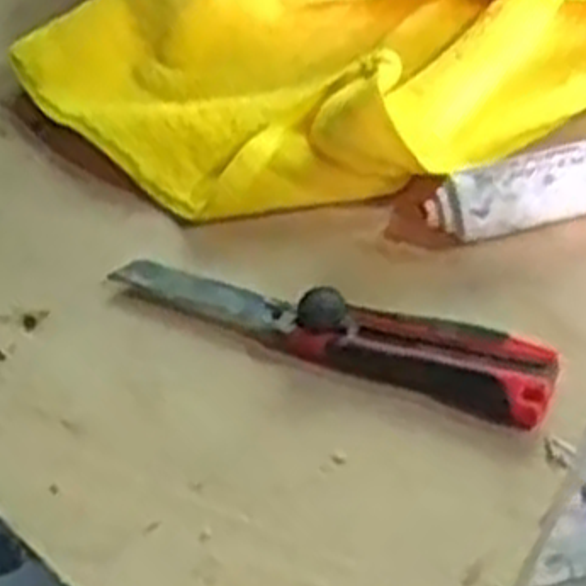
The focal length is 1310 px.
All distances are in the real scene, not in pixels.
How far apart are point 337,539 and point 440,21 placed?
32.0cm

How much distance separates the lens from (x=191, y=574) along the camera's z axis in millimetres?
550

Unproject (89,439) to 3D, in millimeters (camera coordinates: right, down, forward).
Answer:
(-90, 65, 605)

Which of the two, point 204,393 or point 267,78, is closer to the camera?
point 204,393

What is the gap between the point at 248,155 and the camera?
0.678 m

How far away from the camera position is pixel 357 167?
2.128 ft

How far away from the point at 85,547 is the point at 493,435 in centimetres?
17.7

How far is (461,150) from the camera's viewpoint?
2.153 feet

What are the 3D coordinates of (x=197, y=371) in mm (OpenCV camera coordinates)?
(-43, 36, 618)

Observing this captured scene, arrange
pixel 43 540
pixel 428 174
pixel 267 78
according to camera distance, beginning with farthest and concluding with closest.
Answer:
pixel 267 78 > pixel 428 174 > pixel 43 540

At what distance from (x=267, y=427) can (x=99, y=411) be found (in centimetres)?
8.0

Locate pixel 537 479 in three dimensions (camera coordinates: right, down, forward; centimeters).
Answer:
(10.2, 7.8, 54.2)

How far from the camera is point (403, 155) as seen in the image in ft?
2.058

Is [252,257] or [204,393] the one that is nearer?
[204,393]

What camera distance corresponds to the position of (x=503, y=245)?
62.6 centimetres

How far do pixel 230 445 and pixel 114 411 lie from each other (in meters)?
0.060

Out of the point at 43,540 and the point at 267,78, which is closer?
the point at 43,540

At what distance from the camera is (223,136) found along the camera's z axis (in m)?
0.692

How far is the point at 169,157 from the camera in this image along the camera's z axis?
697 mm

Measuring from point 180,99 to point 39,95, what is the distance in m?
0.082

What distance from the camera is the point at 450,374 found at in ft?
1.901

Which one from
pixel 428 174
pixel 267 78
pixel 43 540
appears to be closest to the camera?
pixel 43 540

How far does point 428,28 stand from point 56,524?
34.3 centimetres
